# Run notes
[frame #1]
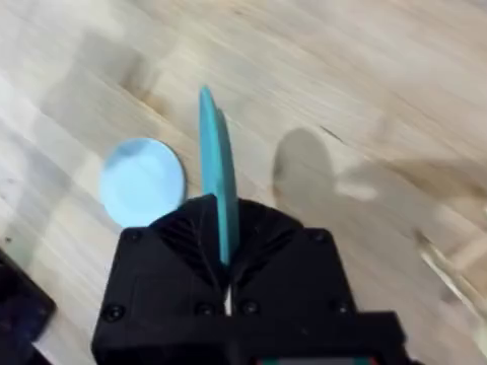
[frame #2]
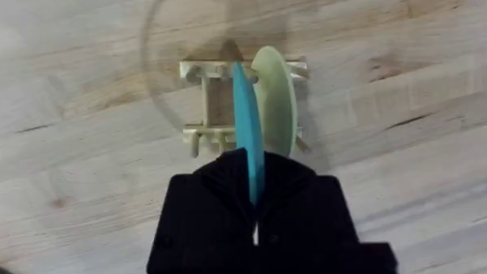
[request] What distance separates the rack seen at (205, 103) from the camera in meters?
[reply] 0.304
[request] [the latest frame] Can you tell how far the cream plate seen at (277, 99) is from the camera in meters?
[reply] 0.225
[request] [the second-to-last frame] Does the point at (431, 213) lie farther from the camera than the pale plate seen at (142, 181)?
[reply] no
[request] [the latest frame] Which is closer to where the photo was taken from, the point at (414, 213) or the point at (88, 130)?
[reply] point at (88, 130)
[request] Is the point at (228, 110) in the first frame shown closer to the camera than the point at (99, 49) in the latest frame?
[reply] no
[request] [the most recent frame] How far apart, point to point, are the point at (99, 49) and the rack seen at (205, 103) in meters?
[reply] 0.112
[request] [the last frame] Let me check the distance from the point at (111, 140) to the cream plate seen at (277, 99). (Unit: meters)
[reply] 0.188
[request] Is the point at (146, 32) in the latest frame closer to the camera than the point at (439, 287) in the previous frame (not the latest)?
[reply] yes
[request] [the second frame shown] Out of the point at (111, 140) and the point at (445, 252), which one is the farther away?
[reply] point at (445, 252)
